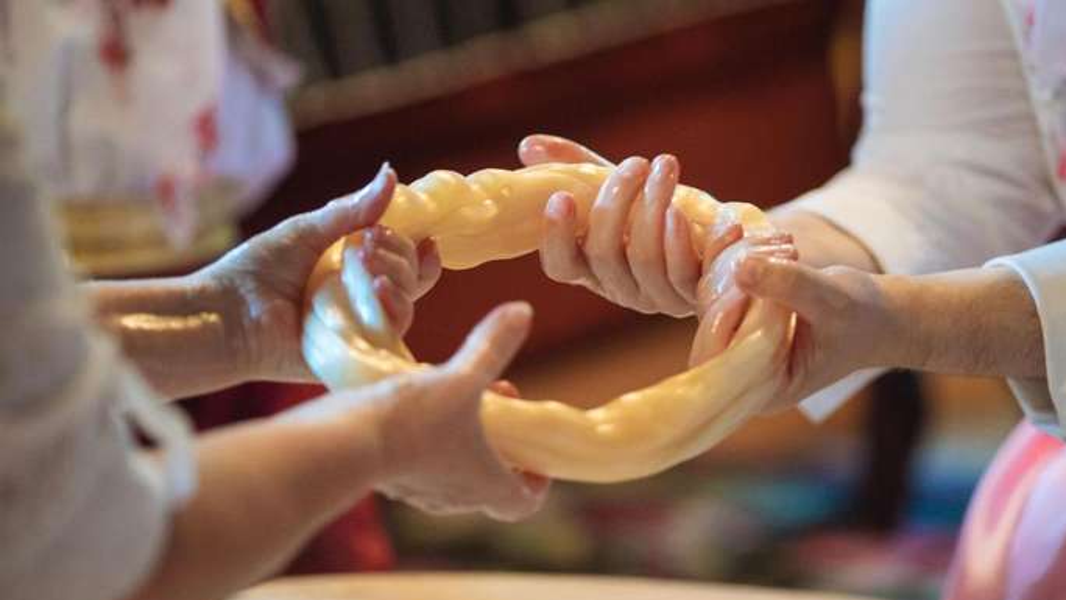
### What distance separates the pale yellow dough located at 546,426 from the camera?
1225 mm

